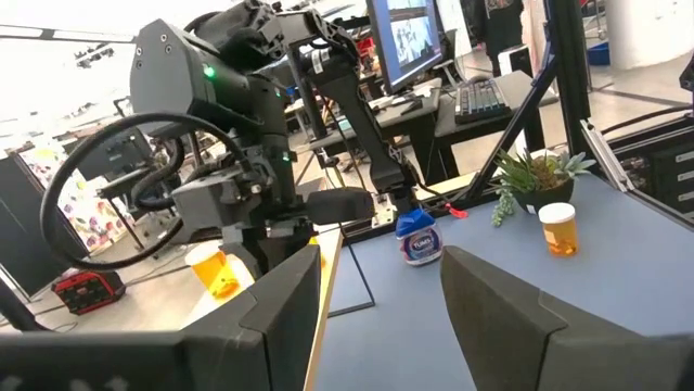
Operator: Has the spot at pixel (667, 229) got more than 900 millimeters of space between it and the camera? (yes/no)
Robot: no
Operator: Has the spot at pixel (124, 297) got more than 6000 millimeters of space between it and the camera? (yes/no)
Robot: no
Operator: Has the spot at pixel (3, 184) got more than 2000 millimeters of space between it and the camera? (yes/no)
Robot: yes
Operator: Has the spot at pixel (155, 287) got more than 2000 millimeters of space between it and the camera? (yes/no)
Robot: yes
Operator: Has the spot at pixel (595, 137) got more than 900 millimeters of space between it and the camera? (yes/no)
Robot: no
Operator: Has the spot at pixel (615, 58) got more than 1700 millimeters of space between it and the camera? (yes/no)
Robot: yes
